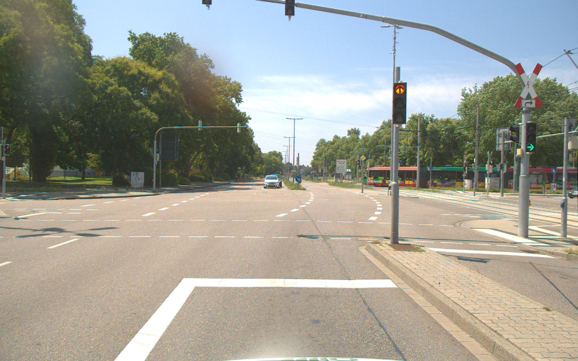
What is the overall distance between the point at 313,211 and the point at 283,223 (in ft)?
17.5

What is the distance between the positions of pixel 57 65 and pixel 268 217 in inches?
1147

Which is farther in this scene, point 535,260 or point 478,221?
point 478,221

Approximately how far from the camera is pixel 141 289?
6.46m

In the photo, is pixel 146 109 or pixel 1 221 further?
pixel 146 109

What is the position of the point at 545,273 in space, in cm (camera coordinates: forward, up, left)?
(803, -152, -416)

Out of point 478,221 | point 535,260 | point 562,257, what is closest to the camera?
point 535,260

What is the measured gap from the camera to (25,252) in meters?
9.46

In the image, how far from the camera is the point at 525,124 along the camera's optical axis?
77.6 meters

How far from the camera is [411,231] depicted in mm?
14050

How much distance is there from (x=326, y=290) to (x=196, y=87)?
48.6 metres

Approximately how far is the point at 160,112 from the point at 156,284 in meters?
47.6

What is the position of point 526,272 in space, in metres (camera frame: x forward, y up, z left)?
(8.06, -1.50, -3.85)

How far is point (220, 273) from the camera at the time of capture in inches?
295

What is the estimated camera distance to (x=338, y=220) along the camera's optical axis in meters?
16.7

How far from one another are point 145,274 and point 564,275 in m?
6.81

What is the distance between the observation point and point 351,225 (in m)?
15.1

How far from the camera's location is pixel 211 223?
48.7ft

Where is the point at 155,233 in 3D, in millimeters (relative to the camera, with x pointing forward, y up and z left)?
(12488, -1372, 3559)

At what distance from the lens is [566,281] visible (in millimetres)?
7541

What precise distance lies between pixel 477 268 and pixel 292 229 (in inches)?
245

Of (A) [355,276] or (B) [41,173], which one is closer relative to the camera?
(A) [355,276]

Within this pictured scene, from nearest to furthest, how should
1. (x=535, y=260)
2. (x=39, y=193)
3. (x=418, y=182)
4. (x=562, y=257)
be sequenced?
(x=535, y=260)
(x=562, y=257)
(x=39, y=193)
(x=418, y=182)
